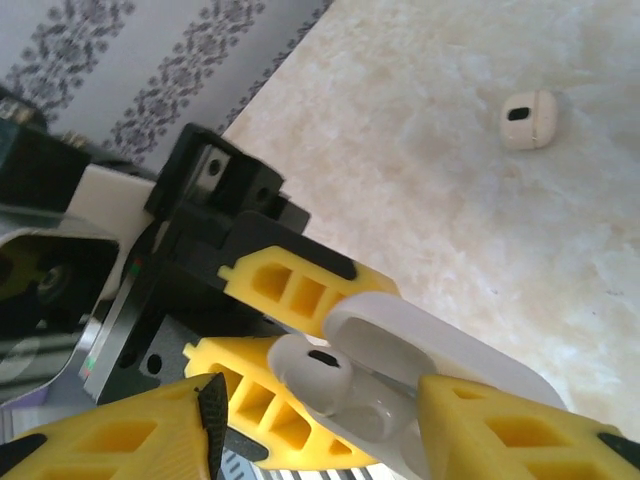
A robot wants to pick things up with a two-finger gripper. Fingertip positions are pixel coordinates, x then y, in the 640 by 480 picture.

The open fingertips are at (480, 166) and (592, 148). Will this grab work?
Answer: No

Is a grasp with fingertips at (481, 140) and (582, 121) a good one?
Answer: Yes

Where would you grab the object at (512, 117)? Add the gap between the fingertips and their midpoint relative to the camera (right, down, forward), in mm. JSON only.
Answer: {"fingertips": [[491, 128], [571, 122]], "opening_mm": 65, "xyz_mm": [191, -108, 355]}

